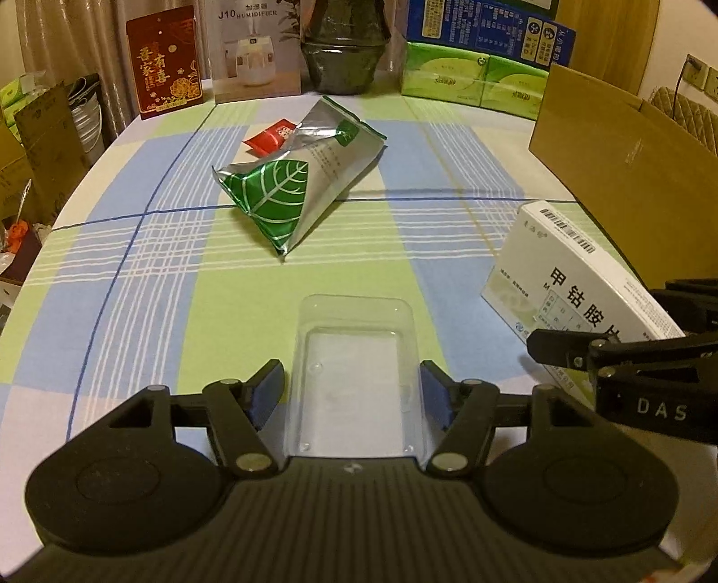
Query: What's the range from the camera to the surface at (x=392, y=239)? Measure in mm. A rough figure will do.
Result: I'd estimate 243 mm.
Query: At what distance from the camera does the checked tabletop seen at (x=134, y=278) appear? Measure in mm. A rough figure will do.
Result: Close to 205 mm.
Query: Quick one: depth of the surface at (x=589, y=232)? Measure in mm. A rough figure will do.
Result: The surface at (x=589, y=232) sits about 270 mm away.
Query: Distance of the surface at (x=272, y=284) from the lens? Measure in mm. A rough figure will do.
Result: It's about 208 mm away.
